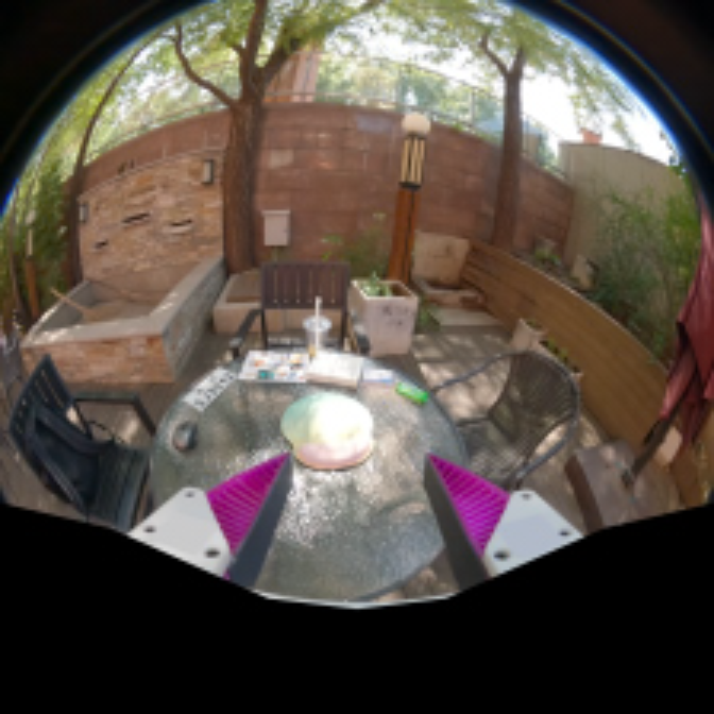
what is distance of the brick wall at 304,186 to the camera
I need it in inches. 115.5 in.
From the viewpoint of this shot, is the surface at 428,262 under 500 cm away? yes
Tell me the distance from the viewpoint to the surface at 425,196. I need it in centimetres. Looks like 323.0 cm.
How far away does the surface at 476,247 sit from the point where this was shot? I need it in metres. 3.390 m, roughly.
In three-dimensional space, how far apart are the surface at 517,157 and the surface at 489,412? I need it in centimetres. It's about 337.9 cm.
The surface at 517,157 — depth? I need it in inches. I'd say 94.3 in.
